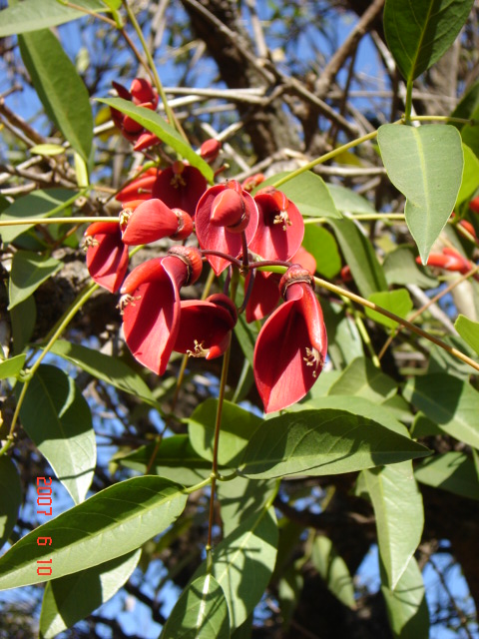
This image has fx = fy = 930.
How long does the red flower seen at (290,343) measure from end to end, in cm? about 5.3 centimeters
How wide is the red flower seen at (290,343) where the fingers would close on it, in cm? about 2.5 centimeters
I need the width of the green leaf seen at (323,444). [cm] about 2.4 centimeters
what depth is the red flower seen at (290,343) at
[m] about 0.345 meters
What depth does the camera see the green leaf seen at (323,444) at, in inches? about 13.9 inches
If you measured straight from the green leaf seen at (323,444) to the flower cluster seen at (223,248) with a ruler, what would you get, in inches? about 3.5 inches
